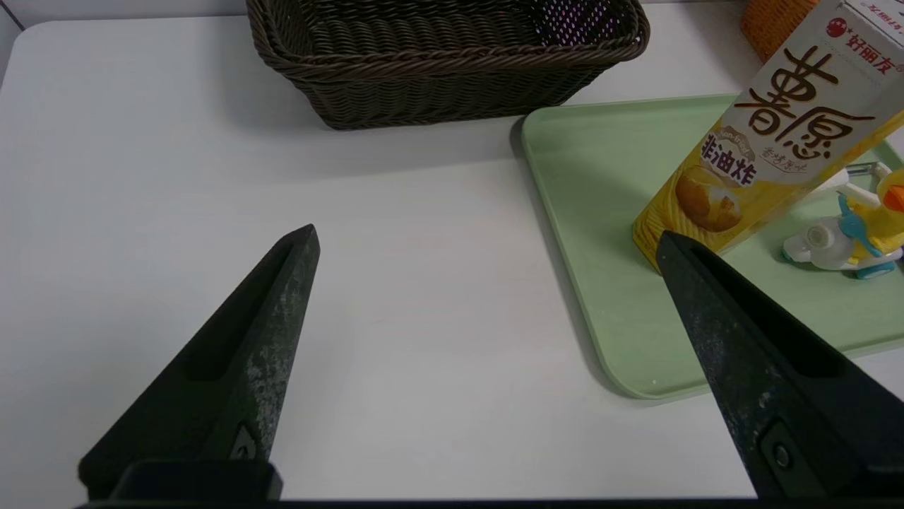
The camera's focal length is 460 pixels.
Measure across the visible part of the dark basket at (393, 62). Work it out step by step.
True span ≈ 25.6 cm
Edge pixels: (268, 64), (614, 64)
Span in pixels = 614 - 268 = 346 px
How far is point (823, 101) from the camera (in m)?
0.22
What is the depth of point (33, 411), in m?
0.27
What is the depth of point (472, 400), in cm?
30.5
